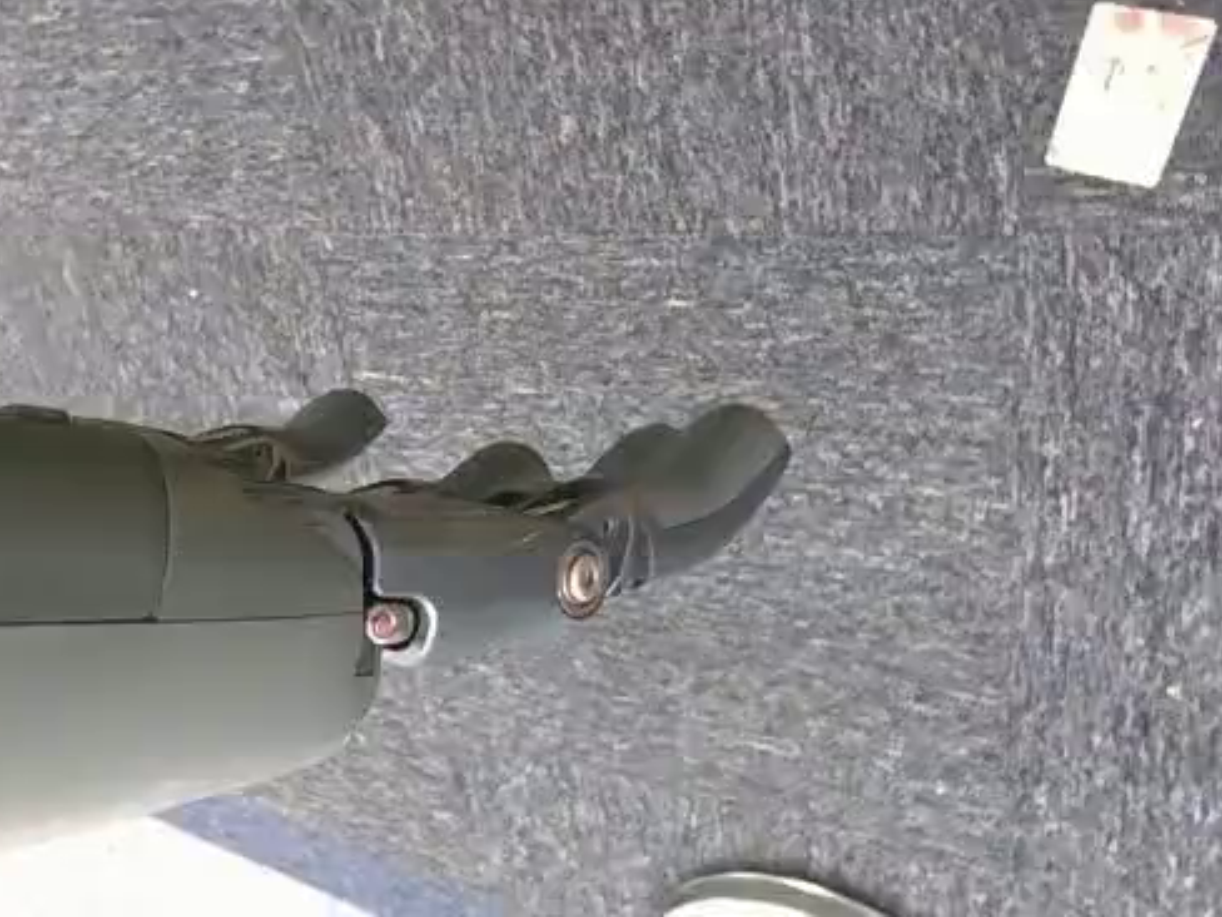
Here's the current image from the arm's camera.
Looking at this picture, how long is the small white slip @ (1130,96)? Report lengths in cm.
Somewhere around 8.9cm.
